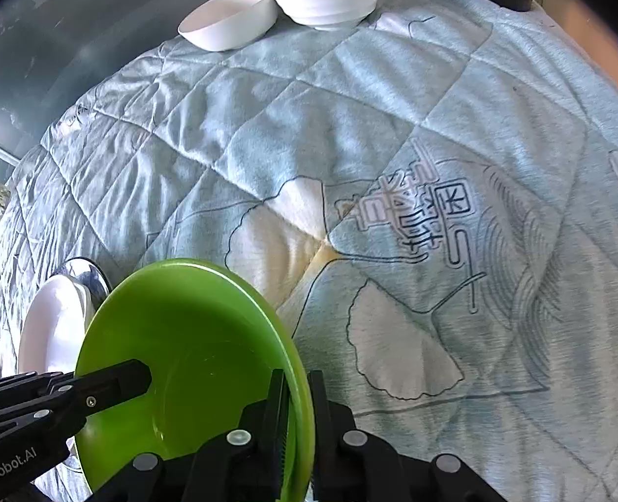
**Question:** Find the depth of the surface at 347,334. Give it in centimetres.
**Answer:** Approximately 12.1 cm.

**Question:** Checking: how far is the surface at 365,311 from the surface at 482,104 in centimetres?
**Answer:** About 14.5 cm, straight-line.

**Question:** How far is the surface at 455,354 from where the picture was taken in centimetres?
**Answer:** Close to 10.6 cm.

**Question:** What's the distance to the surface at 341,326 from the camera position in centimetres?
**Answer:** I'd estimate 12.3 cm.

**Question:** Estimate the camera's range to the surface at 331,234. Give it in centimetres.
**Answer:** Looks like 14.0 cm.

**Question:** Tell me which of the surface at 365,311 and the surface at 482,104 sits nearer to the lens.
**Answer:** The closer one is the surface at 365,311.

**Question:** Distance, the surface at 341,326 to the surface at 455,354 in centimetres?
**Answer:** It's about 5.0 cm.

